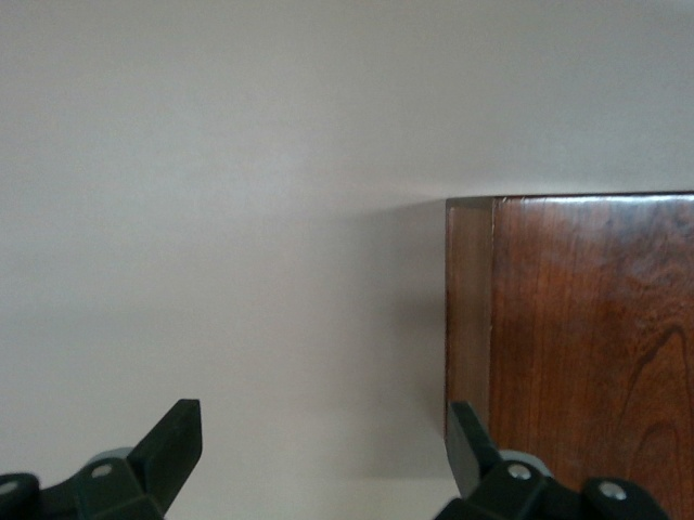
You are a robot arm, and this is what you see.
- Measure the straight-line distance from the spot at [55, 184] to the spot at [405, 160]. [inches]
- It's about 18.9 inches.
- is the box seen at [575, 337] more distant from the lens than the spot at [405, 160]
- no
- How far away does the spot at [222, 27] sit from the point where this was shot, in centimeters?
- Around 53.8 centimeters.
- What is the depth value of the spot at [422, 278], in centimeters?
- 57.4 centimeters, roughly.
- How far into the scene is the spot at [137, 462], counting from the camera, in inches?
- Roughly 4.5 inches.
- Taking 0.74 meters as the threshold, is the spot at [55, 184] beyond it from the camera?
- no
